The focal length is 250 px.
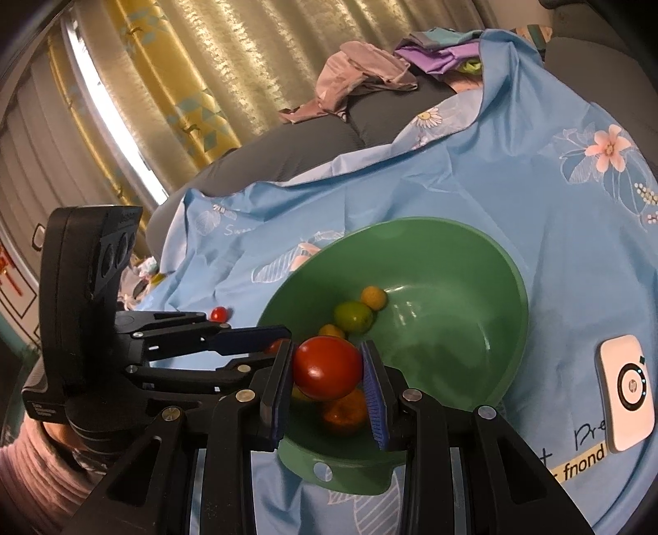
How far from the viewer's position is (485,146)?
1.263ft

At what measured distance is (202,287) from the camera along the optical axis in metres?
0.435

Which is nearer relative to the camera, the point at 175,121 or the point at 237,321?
the point at 237,321

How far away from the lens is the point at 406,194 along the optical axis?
38.1cm

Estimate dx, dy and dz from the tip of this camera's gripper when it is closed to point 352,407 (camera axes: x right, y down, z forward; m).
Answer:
(0.017, 0.054, 0.038)

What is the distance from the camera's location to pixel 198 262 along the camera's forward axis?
0.601m

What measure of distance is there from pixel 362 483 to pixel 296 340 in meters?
0.160

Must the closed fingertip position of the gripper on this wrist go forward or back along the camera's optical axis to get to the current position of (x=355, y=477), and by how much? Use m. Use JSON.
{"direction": "back", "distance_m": 0.036}

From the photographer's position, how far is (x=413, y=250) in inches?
8.98

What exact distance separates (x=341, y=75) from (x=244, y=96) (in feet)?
1.858

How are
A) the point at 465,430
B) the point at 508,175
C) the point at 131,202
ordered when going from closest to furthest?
the point at 465,430, the point at 508,175, the point at 131,202

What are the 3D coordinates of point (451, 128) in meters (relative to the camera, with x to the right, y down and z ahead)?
(0.256, -0.318, 0.407)

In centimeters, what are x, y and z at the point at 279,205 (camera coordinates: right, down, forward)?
(-12.0, -19.0, 59.6)

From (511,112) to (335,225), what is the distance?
0.467 m

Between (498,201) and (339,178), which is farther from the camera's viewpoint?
(339,178)

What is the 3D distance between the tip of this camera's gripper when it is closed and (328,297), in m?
0.134

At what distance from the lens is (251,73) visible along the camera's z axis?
73.4 cm

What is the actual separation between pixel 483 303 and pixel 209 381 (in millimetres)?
199

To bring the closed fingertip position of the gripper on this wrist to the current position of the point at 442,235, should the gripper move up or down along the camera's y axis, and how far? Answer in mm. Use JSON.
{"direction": "up", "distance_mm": 76}

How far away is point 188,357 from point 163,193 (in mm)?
1042

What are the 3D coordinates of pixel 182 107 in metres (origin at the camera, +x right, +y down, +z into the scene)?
(-0.618, -0.743, 0.753)

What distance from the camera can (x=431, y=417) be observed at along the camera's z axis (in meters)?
0.064

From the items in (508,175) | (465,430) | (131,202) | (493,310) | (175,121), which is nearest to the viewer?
(465,430)

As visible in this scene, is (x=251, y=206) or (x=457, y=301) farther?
(x=251, y=206)

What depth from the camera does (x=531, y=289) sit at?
7.43 inches

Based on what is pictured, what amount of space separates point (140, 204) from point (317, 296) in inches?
48.98

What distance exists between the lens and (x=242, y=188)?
1.949 ft
